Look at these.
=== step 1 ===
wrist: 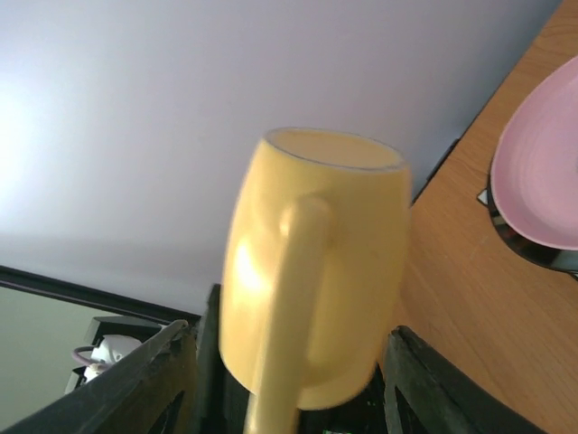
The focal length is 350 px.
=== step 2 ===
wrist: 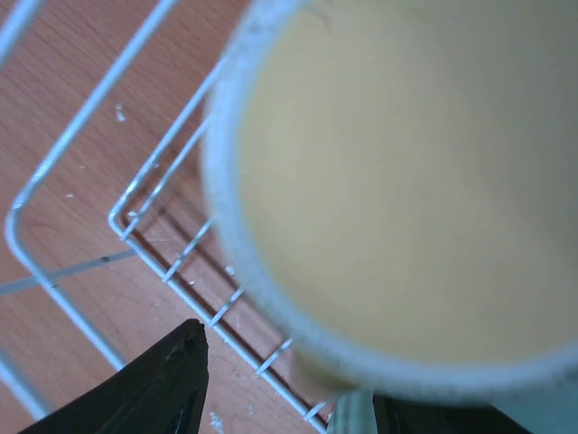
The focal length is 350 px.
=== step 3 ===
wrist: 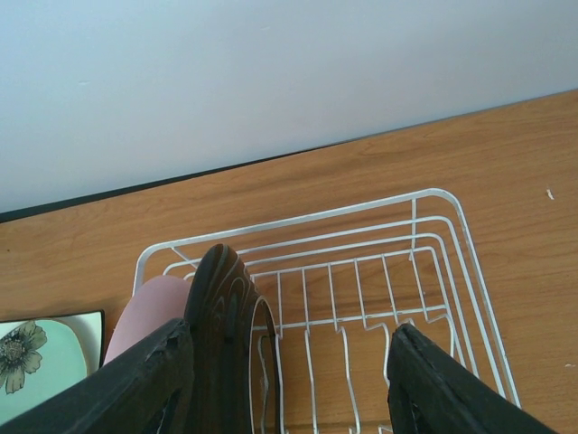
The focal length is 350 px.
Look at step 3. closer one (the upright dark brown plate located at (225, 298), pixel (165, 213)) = The upright dark brown plate located at (225, 298)
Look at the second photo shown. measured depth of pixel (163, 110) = 17 centimeters
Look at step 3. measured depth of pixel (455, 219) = 40 centimeters
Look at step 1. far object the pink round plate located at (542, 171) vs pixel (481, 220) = Pixel (481, 220)
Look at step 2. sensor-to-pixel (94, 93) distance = 18 centimeters
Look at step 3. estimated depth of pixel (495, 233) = 38 centimeters
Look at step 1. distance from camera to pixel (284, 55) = 53 centimeters
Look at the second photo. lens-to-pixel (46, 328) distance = 19 centimeters
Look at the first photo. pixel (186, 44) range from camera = 51 centimeters
